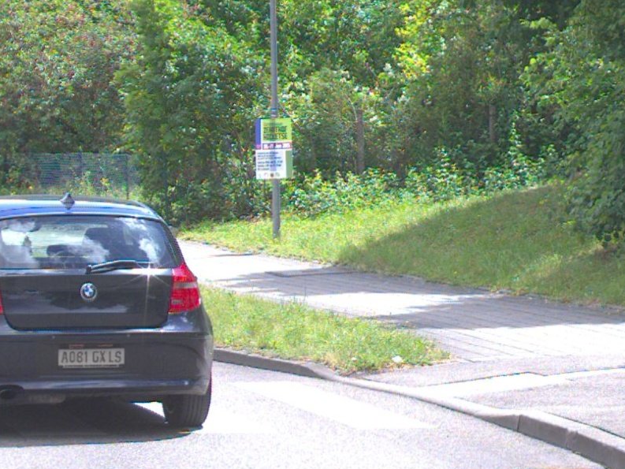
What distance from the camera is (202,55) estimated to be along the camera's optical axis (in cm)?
4387

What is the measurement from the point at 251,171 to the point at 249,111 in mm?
1160

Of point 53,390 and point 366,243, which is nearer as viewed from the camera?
point 53,390

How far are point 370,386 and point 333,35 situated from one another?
42250mm

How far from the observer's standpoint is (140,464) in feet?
48.2

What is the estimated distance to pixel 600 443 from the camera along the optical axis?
14.9m

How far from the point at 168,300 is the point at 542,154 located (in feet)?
93.9

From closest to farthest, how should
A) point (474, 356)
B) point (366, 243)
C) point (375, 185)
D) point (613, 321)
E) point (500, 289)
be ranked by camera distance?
point (474, 356) < point (613, 321) < point (500, 289) < point (366, 243) < point (375, 185)

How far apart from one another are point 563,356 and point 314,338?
2.41 m

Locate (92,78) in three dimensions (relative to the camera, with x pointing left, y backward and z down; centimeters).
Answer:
(413, -5081, -291)

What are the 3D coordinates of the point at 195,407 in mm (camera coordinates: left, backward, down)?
(693, -16120, 1023)

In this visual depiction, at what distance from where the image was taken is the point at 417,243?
112ft

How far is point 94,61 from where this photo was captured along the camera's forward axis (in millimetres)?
51428

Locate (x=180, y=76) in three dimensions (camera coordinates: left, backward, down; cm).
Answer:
(214, -4358, -252)

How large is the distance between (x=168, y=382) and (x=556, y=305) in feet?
37.8

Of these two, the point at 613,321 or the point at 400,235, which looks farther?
the point at 400,235

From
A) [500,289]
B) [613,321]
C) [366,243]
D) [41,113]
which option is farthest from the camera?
[41,113]

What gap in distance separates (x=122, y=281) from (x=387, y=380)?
4.91 meters

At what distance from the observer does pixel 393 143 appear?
44754 mm

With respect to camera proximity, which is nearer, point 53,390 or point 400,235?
point 53,390

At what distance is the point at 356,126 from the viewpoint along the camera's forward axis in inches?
1757

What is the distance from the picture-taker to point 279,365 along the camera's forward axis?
21.9 meters

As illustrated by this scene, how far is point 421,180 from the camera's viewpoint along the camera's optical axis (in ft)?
145
